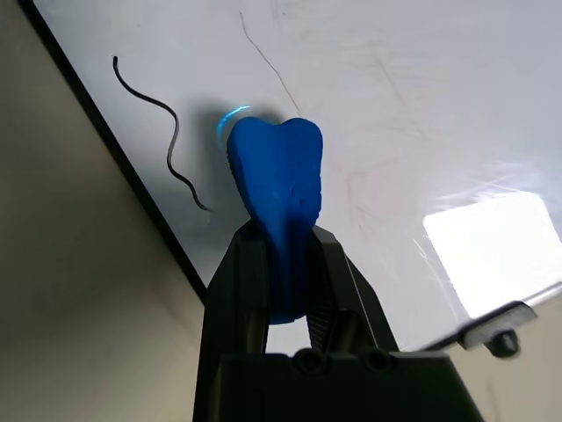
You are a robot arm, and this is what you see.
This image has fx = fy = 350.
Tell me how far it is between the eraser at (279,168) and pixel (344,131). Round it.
around 2 inches
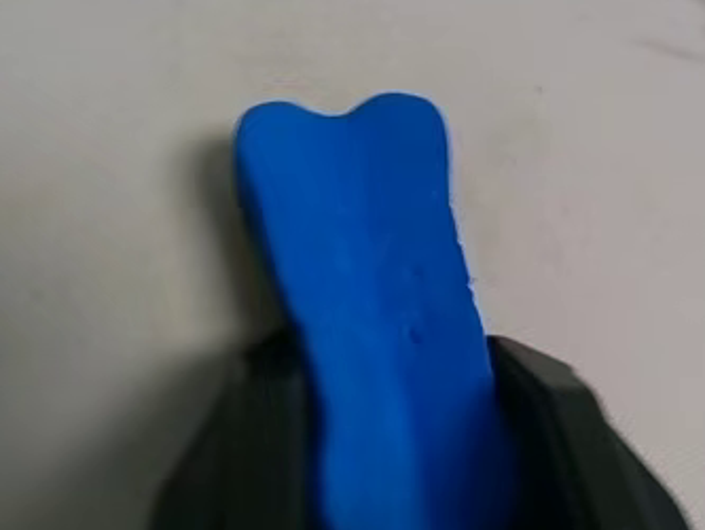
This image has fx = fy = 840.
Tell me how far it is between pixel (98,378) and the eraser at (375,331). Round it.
around 2 inches
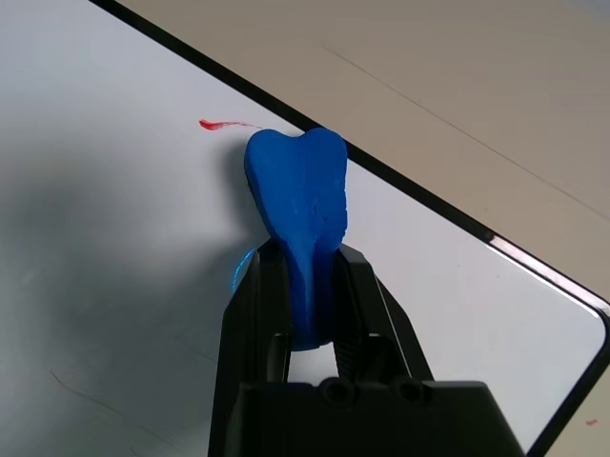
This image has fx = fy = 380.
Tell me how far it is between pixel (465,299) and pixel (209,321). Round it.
around 5 inches
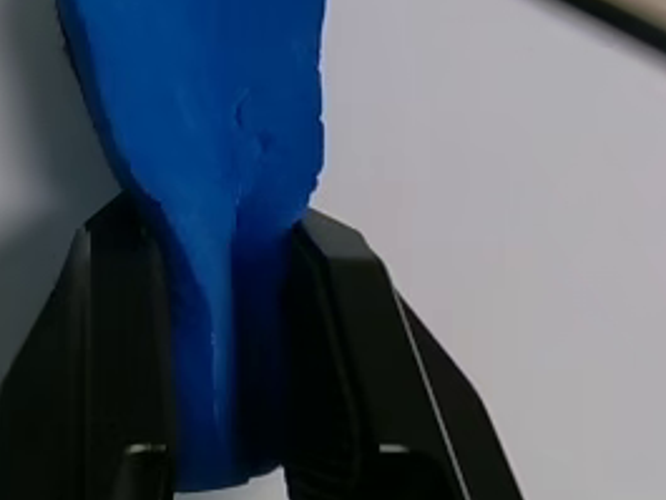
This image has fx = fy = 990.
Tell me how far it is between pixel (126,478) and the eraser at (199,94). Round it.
around 2 inches
